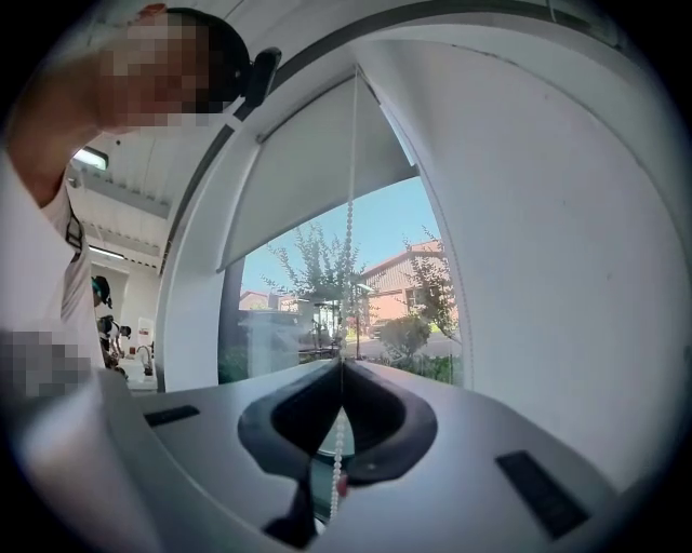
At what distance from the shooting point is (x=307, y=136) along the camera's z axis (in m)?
0.477

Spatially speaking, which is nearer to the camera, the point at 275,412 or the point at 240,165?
the point at 275,412

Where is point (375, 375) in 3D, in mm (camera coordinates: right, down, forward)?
(16, 55, 83)

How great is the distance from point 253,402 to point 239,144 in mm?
1215

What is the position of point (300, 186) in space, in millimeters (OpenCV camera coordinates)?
(-125, -243, 390)

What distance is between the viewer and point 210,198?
566 mm

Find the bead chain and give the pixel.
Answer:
[349,231]

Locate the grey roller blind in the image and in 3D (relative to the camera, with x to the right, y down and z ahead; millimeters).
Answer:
(315, 172), at (-82, -272, 373)

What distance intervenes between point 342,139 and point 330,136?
75 mm

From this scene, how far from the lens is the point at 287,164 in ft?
1.568

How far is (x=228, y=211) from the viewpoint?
0.639 metres

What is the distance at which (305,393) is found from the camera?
72 mm

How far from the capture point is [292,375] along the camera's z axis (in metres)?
0.081

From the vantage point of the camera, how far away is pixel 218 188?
0.601 meters

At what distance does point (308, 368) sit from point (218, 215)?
82.3cm

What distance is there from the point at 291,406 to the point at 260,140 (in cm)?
134.1

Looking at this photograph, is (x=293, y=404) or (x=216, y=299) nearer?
(x=293, y=404)

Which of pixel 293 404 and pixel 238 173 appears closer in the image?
pixel 293 404

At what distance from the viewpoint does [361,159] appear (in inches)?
11.86
